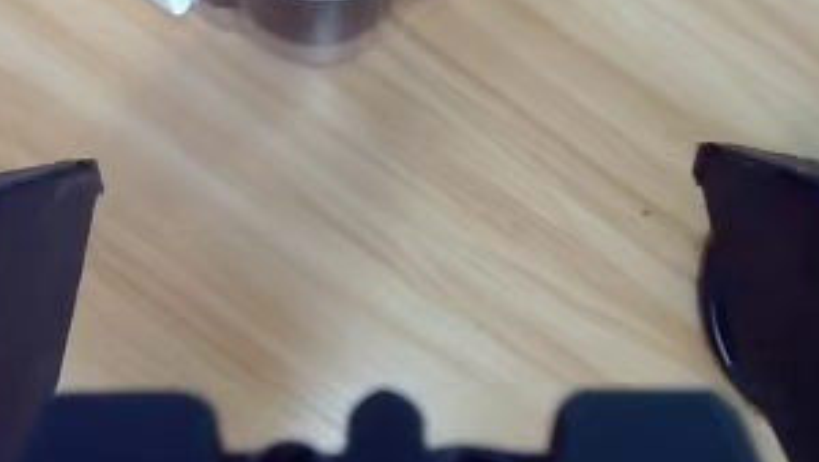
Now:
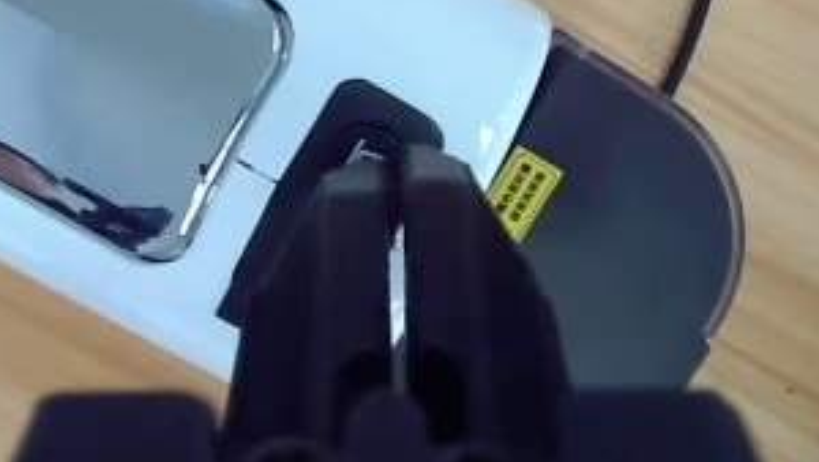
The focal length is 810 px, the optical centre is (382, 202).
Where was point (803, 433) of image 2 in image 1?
[662, 264]
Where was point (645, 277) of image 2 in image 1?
out of view
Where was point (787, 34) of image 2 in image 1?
out of view
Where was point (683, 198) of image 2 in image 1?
out of view
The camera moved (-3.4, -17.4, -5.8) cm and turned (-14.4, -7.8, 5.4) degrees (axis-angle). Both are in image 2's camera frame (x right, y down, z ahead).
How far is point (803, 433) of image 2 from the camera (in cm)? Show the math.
In image 1: (662, 264)
Lens distortion: small
With the camera's turn undone = (662, 264) rotated by (14.4, 7.8, -5.4) degrees = (794, 22)
Shift in y = 22 - 433 = -411 px
Pixels from centre = 22 - 202 = -180 px
Depth = (focal length * move down - pixels from centre * move ahead) / shift = (810 * (-17.4) - (-180) * (-5.8)) / (-411) = (-14094 - 1044) / (-411) = -15138 / (-411) = 36.8 cm
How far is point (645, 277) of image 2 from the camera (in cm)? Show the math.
In image 1: out of view, so can't triangulate
Depth ≈ 18.8 cm
